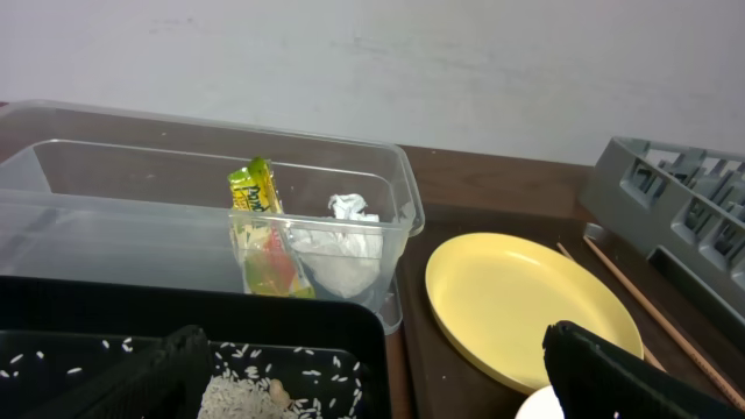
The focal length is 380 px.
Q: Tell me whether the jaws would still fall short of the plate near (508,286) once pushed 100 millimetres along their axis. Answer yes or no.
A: Yes.
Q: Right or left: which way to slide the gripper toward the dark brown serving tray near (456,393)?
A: Right.
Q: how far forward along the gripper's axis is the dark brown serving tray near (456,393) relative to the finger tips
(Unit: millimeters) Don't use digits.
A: One hundred nine millimetres.
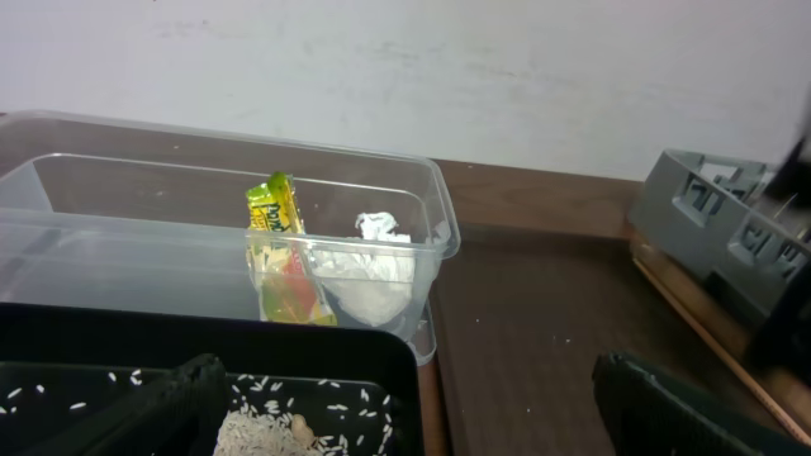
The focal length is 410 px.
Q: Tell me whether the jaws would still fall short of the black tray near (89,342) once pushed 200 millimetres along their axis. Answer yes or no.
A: No.
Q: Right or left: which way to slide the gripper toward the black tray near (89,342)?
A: Left.
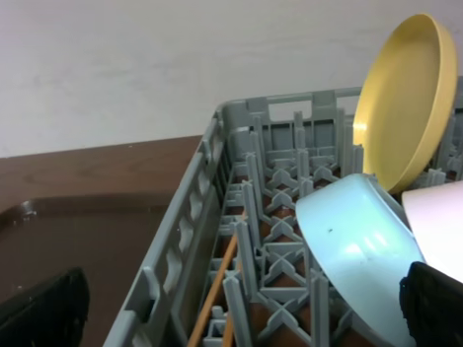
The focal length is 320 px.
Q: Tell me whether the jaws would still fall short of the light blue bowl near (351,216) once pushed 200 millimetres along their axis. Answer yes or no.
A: No.
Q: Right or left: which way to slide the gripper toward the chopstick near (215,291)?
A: Left.
